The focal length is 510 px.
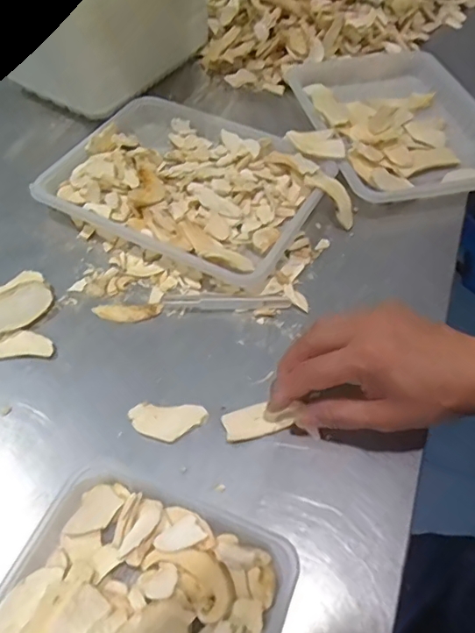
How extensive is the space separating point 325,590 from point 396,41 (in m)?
0.668

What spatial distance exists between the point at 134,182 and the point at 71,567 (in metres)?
0.347

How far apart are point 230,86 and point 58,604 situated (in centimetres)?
59.4

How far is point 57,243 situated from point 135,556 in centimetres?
30.4

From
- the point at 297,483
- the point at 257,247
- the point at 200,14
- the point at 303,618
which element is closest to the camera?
the point at 303,618

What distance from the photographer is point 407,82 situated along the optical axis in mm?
675

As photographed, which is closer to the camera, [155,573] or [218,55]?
[155,573]

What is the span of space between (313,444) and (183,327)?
14.9cm

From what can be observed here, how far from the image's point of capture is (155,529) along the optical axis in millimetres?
327

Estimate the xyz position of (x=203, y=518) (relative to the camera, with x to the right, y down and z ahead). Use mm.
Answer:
(-22, 131, 330)

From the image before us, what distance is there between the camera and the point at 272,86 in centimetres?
64.9

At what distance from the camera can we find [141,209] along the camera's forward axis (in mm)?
492

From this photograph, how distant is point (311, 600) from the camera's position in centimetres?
32.0

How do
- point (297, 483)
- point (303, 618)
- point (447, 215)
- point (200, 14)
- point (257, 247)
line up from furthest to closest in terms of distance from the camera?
point (200, 14) → point (447, 215) → point (257, 247) → point (297, 483) → point (303, 618)

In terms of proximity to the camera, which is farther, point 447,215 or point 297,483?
point 447,215

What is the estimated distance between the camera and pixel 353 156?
0.549 meters

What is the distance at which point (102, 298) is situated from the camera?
452 millimetres

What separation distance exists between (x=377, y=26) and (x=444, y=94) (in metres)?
0.161

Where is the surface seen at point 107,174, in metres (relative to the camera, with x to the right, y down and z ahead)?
(-0.133, -0.145, 0.516)

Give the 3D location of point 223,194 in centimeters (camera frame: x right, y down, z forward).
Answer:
(-1.4, -12.5, 51.6)

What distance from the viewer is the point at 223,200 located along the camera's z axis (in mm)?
501

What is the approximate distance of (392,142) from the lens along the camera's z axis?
0.547 meters
